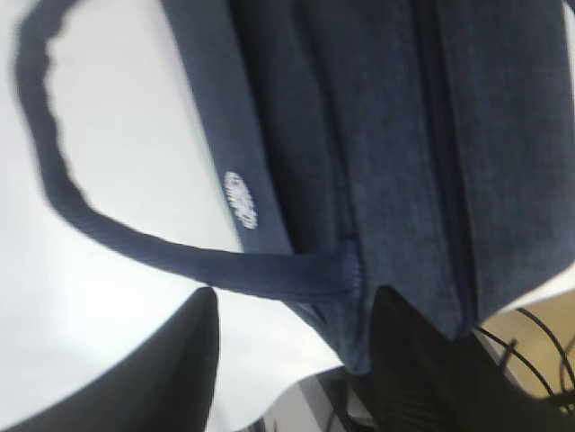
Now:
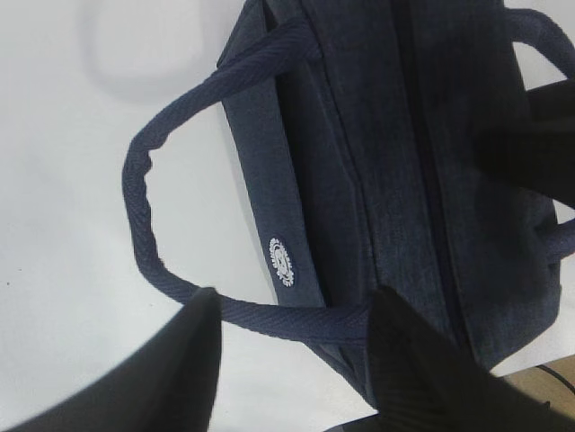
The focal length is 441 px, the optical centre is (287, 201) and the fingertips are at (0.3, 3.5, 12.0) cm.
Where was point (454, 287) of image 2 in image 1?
[466, 230]
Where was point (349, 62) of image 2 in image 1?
out of view
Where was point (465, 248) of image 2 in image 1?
[489, 180]
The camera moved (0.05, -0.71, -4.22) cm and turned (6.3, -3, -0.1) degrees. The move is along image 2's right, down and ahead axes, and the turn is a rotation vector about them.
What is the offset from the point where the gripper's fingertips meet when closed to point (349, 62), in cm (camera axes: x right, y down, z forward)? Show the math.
In image 1: out of view, so can't triangulate
Depth by eye ≈ 15.8 cm
Right of the camera = (x - centre x) · depth / focal length = (349 - 287) · 15.8 / 441 = 2.2 cm
Down from the camera = (y - centre y) · depth / focal length = (62 - 201) · 15.8 / 441 = -5.0 cm
Offset = (right, down, depth) - fingertips = (2.2, -5.0, 15.8) - (0.3, 3.5, 12.0) = (1.9, -8.5, 3.8) cm
Between the fingers? no
